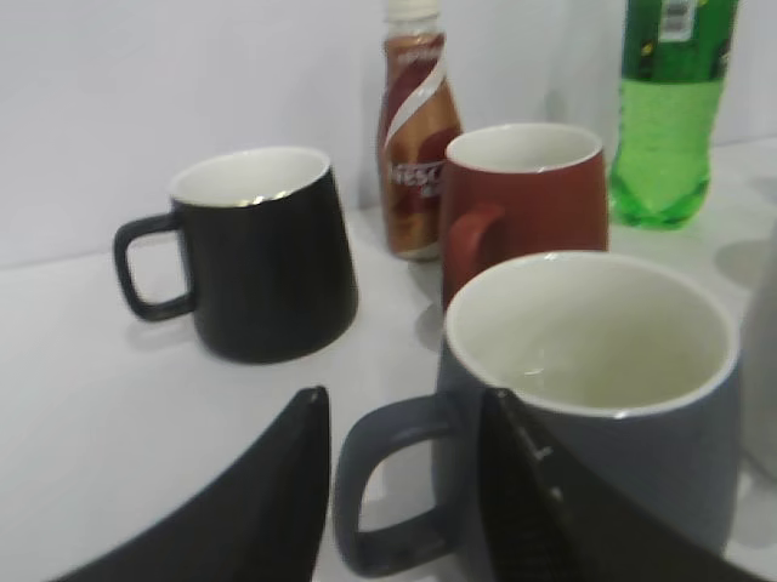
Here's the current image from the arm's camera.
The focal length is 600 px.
Operator: Which is the far one, the bottle at 678,39 or the cup at 255,215?
1: the cup 2: the bottle
Robot: 2: the bottle
Operator: will need to grip the cup at 255,215, how wide is it
1: 16.3 centimetres 2: 11.2 centimetres
Robot: 2: 11.2 centimetres
